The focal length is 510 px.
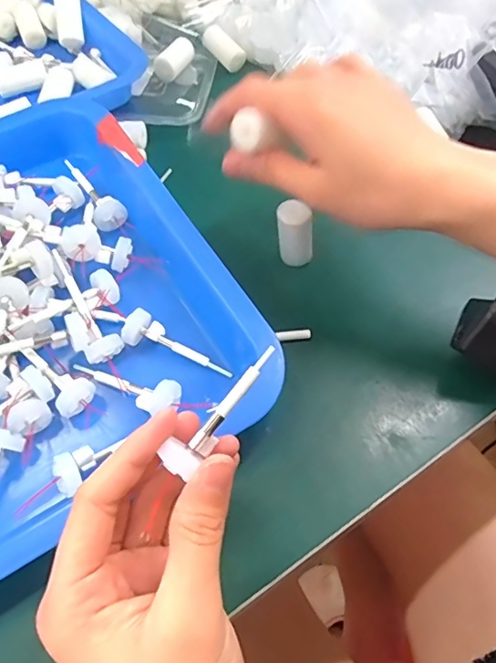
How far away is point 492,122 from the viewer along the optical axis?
356 mm

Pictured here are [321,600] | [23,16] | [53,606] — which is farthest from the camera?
[321,600]

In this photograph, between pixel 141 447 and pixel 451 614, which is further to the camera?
pixel 451 614

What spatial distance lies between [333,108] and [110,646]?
0.756 feet

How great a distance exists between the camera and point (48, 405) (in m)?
0.265

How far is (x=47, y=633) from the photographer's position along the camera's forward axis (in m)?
0.171

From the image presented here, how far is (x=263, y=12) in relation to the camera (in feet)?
1.469

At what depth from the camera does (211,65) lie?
45.6cm

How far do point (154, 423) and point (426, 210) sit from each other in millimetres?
154

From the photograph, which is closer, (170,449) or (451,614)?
(170,449)

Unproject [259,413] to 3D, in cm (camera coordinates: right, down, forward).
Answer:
(0.6, 4.0, 25.4)

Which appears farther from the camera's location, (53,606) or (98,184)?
(98,184)

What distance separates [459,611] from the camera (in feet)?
1.274

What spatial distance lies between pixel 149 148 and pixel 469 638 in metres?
0.440

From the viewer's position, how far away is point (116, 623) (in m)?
0.170

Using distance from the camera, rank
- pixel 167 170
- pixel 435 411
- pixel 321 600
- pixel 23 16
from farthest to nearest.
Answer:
pixel 321 600, pixel 23 16, pixel 167 170, pixel 435 411

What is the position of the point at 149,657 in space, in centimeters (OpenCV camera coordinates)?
(-3.1, 10.3, 16.2)

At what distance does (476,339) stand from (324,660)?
0.295 meters

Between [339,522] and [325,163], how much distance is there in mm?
168

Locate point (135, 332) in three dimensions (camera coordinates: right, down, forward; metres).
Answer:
(-0.062, 0.001, 0.284)

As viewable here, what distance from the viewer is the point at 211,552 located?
177 millimetres

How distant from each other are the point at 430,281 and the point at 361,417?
0.098 m

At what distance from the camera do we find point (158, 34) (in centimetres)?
46.2
